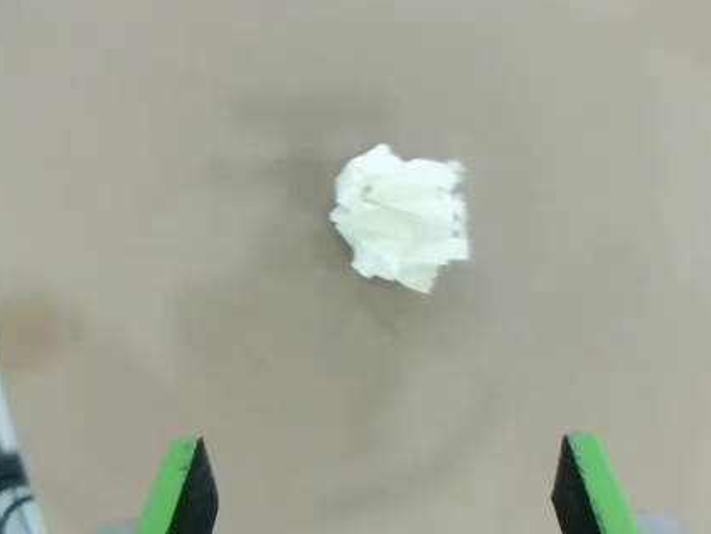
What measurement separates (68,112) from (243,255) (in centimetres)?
12.3

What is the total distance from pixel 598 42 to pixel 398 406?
0.236 metres

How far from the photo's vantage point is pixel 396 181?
0.936 feet

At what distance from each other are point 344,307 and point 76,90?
0.184 metres

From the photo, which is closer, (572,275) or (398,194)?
(398,194)

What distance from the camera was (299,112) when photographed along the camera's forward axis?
306 millimetres

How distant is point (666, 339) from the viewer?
34.0 centimetres

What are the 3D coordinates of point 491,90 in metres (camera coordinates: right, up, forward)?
(0.072, 0.095, 0.314)

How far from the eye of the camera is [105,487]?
0.317m

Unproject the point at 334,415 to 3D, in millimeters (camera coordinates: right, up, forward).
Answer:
(-12, -80, 325)

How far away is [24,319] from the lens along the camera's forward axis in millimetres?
302

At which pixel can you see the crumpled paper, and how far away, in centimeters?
(398, 218), 28.8 centimeters

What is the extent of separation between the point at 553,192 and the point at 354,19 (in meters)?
0.143

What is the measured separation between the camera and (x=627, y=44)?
0.318 m

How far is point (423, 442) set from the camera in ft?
1.088

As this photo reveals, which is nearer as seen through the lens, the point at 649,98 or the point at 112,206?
the point at 112,206

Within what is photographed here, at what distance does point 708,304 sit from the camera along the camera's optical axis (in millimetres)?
341

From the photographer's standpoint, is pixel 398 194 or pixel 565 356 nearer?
pixel 398 194
